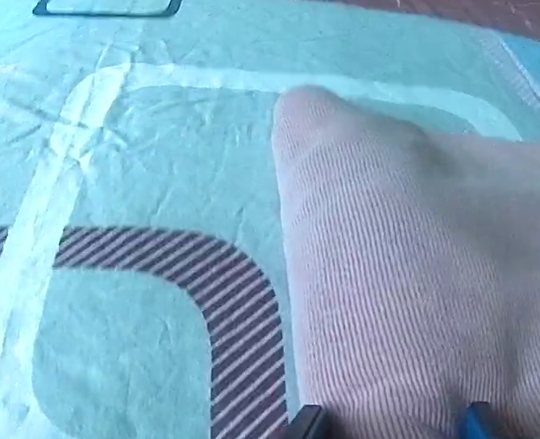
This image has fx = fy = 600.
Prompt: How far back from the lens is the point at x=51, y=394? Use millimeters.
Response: Depth: 179 mm.

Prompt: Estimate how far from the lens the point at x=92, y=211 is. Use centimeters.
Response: It's 24.2 cm away.

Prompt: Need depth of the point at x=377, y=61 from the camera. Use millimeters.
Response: Somewhere near 375 mm.

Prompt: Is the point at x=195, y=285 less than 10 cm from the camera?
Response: No

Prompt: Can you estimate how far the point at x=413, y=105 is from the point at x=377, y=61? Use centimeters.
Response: 5.3 cm or so.

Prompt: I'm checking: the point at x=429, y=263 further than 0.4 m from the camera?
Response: No

